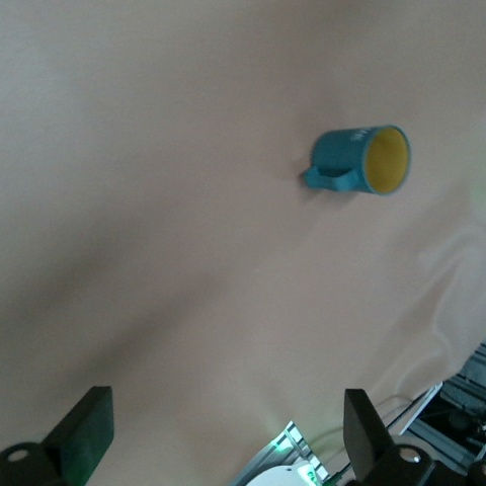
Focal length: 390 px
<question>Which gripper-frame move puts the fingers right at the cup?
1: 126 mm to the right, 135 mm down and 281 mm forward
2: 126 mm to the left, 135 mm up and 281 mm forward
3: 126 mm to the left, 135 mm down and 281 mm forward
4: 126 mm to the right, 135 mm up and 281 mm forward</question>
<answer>4</answer>
